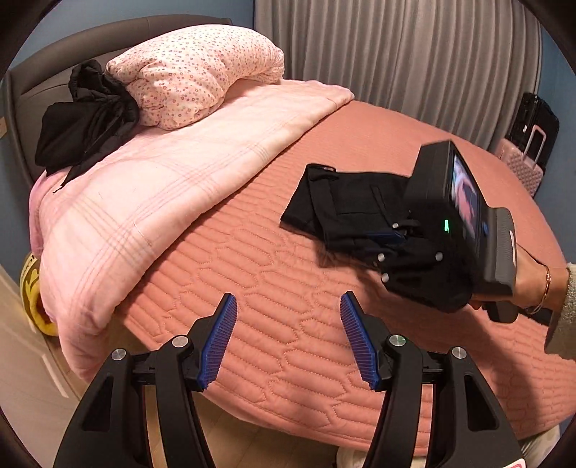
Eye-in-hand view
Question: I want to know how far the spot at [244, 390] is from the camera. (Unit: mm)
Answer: About 168mm

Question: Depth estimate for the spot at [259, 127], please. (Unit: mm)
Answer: About 483mm

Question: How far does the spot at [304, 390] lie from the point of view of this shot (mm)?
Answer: About 170mm

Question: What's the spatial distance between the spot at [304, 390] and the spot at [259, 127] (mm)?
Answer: About 524mm

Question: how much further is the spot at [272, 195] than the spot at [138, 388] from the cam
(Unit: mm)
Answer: About 307mm

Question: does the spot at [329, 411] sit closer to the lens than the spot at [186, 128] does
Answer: Yep

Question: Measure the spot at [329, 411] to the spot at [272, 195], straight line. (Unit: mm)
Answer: About 315mm

